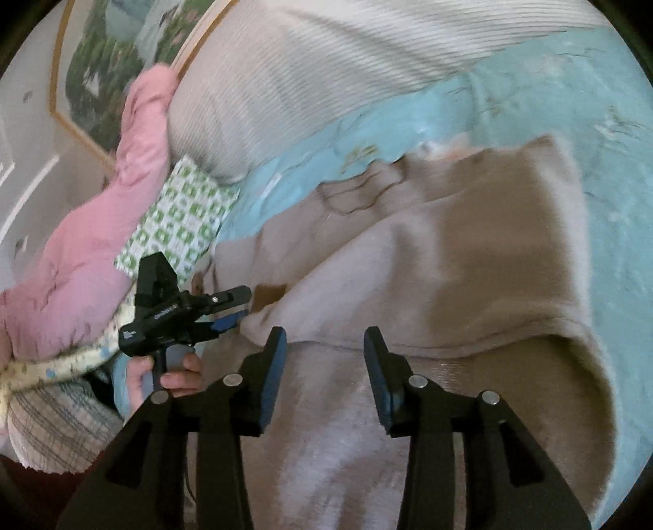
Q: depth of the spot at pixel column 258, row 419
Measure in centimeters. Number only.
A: 6.3
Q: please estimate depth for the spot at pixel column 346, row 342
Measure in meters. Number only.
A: 0.179
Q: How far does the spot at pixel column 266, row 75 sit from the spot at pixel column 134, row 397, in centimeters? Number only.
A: 55.6
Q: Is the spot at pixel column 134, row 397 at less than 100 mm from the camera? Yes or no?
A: no
